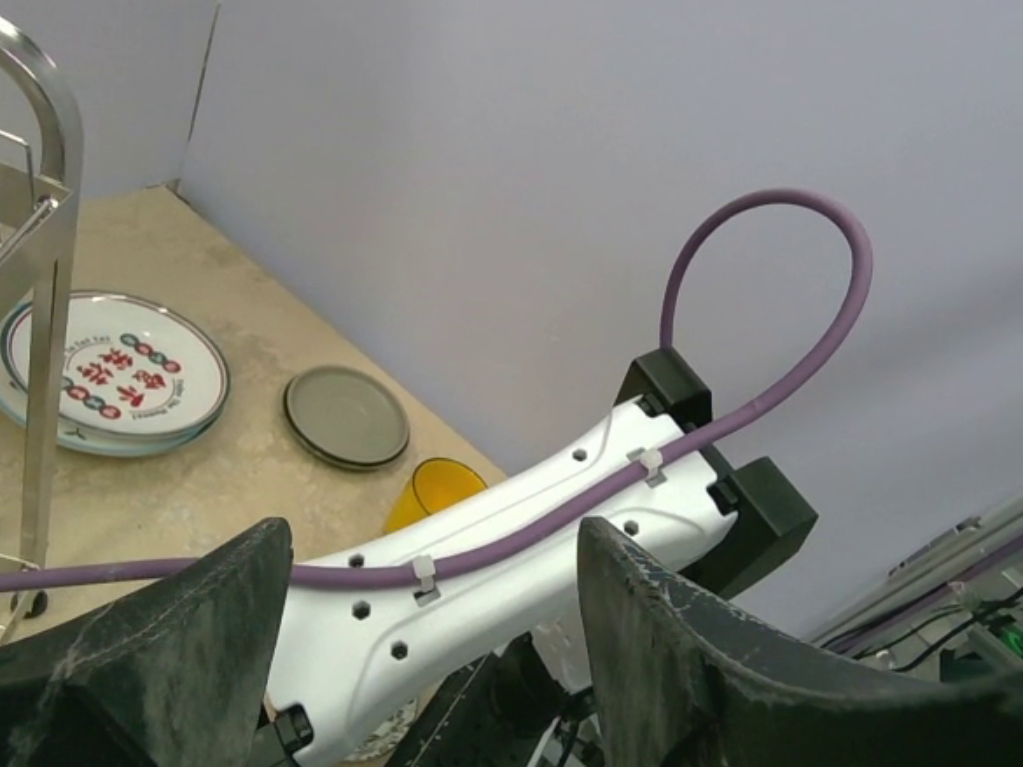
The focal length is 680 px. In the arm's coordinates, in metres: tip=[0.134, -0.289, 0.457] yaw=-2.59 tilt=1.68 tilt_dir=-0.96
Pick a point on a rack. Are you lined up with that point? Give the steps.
Rack: pixel (27, 201)
Where the gripper would land if lowered straight down: (300, 720)
Error right in the image ≈ -0.159 m
Error up in the image ≈ 0.179 m
Image right, in the arm's axes = (cos(yaw), sin(yaw)) = (cos(-2.59), sin(-2.59)) = (-0.852, -0.524)
Image up, in the arm's axes = (-sin(yaw), cos(yaw)) = (0.524, -0.852)
Move = error right · image right + error up · image up = -0.159 · (-0.852, -0.524) + 0.179 · (0.524, -0.852) = (0.229, -0.069) m
Target = tip + move = (0.134, -0.289) + (0.229, -0.069) = (0.363, -0.358) m
Distance to move = √(0.229² + (-0.069)²) = 0.239 m
Lined up (within 0.02 m)? 0.239 ≥ 0.02, so no
